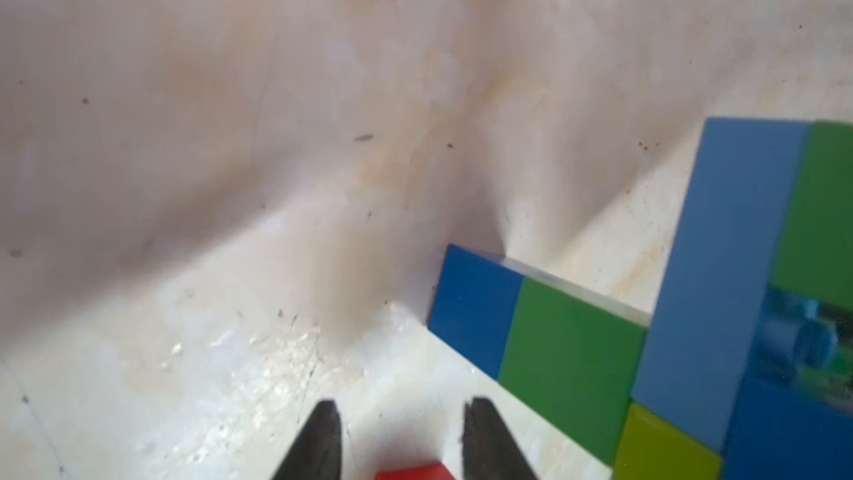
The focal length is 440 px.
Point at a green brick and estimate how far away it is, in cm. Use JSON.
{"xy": [571, 358], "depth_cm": 11.4}
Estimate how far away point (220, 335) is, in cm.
13.0
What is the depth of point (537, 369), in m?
0.122
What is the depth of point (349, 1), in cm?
13.7
